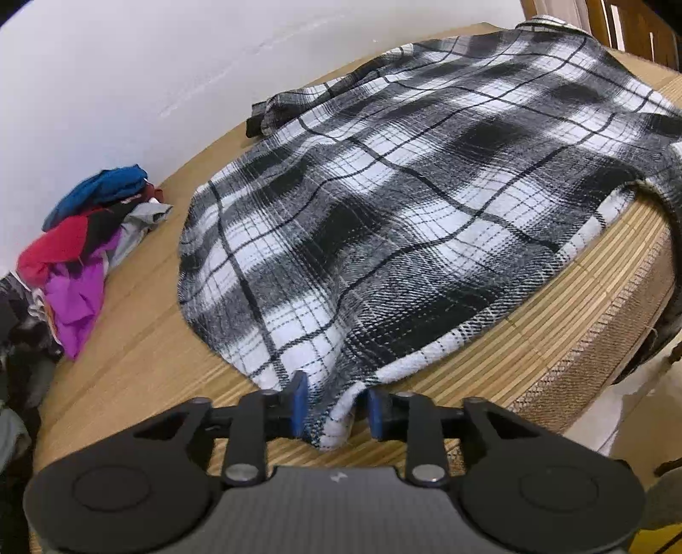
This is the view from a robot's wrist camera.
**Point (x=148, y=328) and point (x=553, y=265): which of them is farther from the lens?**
point (x=148, y=328)

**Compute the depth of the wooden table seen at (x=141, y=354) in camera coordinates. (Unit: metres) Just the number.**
0.282

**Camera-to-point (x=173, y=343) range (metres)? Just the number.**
0.267

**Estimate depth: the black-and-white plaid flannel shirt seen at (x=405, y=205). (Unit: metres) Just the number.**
0.227

